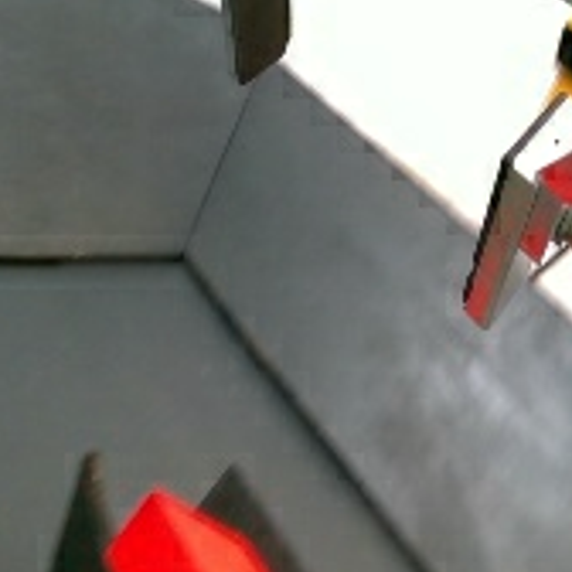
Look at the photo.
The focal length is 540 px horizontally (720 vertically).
- Tell me if pixel 464,321 is beyond 24 cm from the camera. True or false?
- true
- Is it more than 100 cm from the camera to pixel 178,297? True or false?
- false
- Need depth of pixel 42,97 from the camera. A rough figure will do.
- around 42 cm
